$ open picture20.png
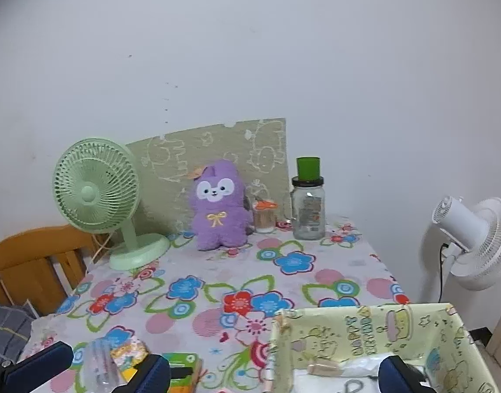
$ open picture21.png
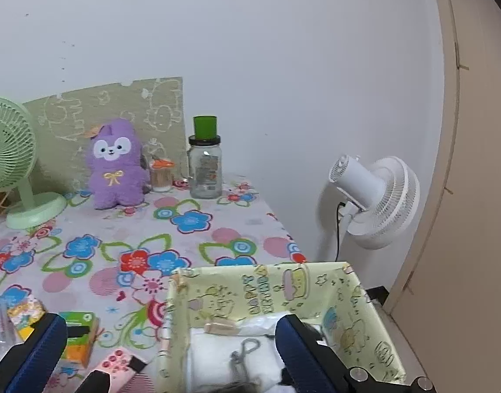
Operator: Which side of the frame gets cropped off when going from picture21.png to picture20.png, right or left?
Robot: right
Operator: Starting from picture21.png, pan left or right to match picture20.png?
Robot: left
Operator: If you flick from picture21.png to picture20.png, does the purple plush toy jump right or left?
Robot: right
